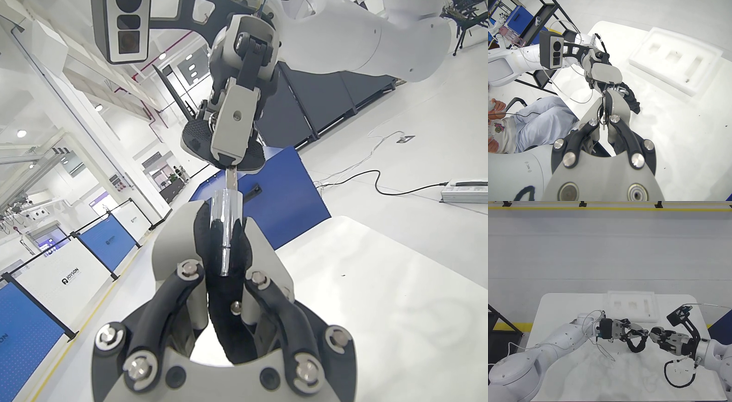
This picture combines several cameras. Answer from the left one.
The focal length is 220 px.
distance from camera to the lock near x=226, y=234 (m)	0.12
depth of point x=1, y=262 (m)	4.27
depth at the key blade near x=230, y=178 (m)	0.14
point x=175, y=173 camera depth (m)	7.81
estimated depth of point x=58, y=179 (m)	5.98
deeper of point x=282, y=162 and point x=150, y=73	point x=150, y=73
